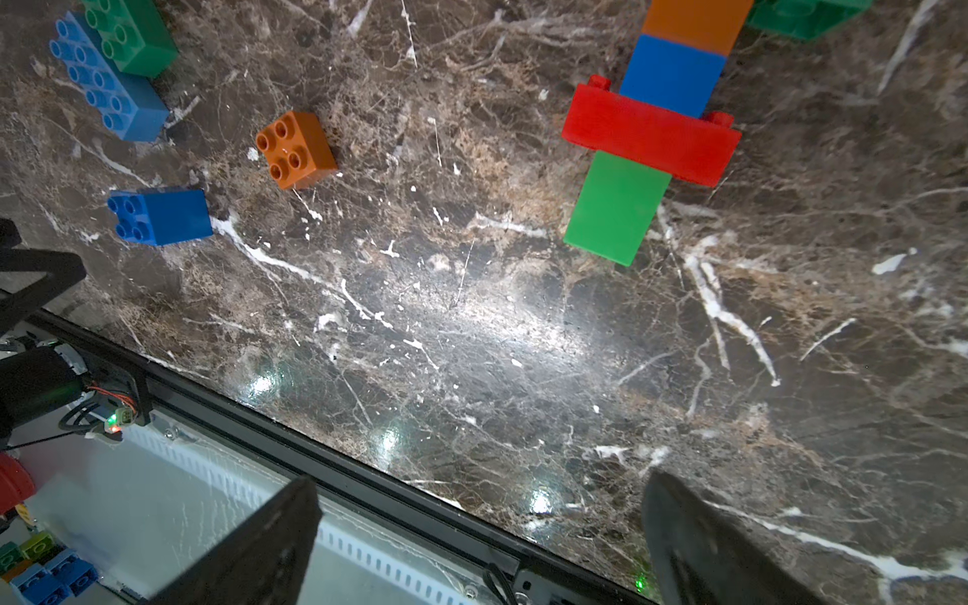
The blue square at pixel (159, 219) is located 27.6 centimeters from the end effector's fingertips.
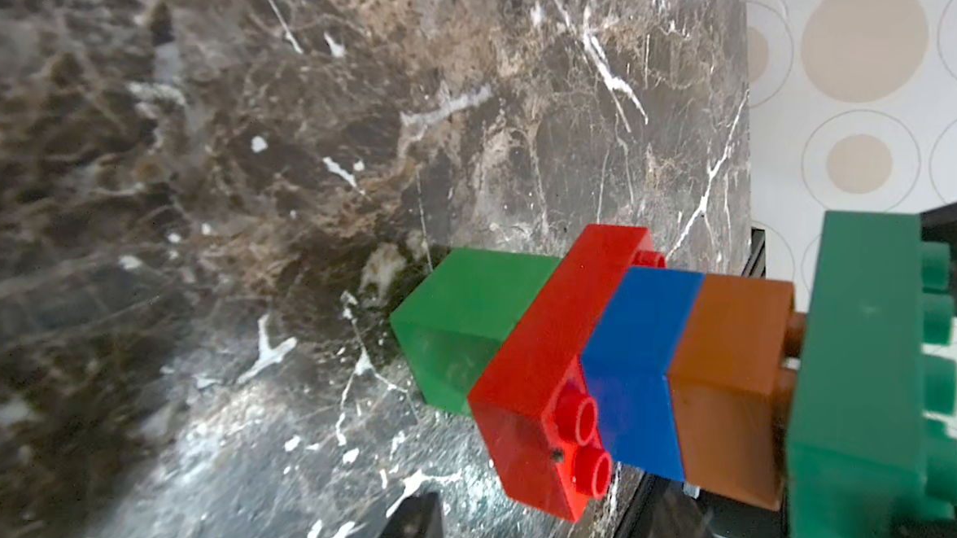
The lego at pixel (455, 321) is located 5.5 centimeters from the end effector's fingertips.
